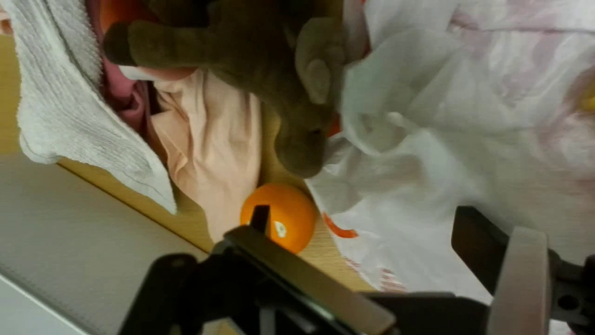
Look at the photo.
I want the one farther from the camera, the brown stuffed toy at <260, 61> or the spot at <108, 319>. The spot at <108, 319> is further away.
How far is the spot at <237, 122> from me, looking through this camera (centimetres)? Looks like 33 centimetres.
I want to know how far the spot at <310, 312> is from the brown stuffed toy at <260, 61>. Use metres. Estimated: 0.20 metres.
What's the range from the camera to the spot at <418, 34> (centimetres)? The spot at <418, 34> sits about 23 centimetres away.
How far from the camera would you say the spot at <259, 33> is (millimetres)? Roughly 237 millimetres.
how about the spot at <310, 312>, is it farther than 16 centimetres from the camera No
